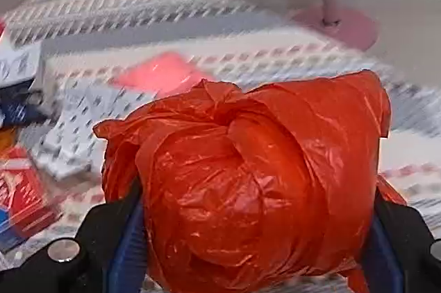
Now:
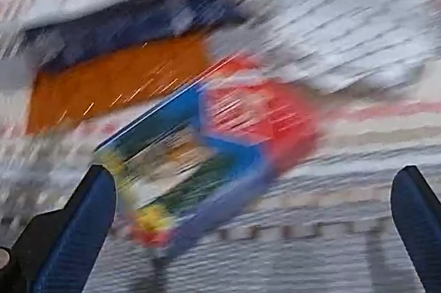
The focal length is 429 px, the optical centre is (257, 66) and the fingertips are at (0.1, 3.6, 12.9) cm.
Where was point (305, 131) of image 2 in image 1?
[37, 205]
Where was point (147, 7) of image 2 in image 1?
out of view
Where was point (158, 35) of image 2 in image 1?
out of view
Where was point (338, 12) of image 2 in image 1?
[91, 117]
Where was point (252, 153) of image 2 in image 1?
[0, 217]
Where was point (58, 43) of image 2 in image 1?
out of view
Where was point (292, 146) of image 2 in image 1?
[28, 215]
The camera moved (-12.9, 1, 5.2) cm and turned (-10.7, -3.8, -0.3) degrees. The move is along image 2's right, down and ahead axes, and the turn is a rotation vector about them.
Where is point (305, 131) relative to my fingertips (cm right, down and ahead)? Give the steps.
In image 1: (37, 205)
Lens distortion: too large to triangulate
Depth by eye: about 17.3 cm
Right of the camera = (x - centre x) * depth / focal length = (305 - 257) * 17.3 / 429 = 1.9 cm
Down from the camera = (y - centre y) * depth / focal length = (131 - 66) * 17.3 / 429 = 2.6 cm
Offset = (right, down, depth) - fingertips = (1.9, 2.6, 17.3) - (0.1, 3.6, 12.9) = (1.8, -1.0, 4.4) cm
Between the fingers? no
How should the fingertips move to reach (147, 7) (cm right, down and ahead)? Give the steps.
In image 1: out of view, so can't triangulate
Depth by eye: about 21.7 cm
Right of the camera: about -5.7 cm
Down from the camera: about -3.1 cm
Offset = (right, down, depth) - fingertips = (-5.7, -3.1, 21.7) - (0.1, 3.6, 12.9) = (-5.8, -6.7, 8.8) cm
Between the fingers? no
